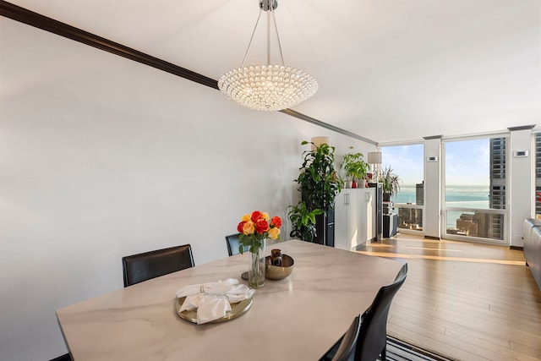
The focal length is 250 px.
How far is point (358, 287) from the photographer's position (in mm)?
1393

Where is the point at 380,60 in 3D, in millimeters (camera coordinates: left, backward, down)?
(-1043, -2324, -1135)

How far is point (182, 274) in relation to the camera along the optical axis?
1561 mm

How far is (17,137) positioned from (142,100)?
907mm

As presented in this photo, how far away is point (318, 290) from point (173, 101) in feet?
7.09

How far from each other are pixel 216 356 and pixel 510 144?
21.6 ft

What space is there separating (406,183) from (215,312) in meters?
6.55

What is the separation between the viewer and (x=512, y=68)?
95.1 inches

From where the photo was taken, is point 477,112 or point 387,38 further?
point 477,112

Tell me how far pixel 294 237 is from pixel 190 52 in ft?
9.27

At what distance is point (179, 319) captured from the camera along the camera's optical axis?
1052 mm

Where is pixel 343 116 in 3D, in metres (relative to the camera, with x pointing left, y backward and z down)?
(-1.25, -4.21, -1.10)

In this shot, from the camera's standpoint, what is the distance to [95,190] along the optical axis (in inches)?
76.6

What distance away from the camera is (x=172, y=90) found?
2.46m

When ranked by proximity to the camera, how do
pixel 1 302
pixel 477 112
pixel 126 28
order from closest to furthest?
1. pixel 1 302
2. pixel 126 28
3. pixel 477 112

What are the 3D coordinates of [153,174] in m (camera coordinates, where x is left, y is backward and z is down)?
(1.09, -2.29, -0.06)

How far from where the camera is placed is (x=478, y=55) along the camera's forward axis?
7.22 feet

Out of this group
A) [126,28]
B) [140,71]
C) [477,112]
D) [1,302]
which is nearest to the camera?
[1,302]

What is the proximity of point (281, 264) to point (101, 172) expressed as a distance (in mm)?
1606

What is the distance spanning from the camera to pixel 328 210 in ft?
13.0

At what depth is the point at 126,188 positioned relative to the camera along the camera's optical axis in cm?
212

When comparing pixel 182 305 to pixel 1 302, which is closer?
pixel 182 305

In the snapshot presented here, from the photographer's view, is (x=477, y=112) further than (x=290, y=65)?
Yes
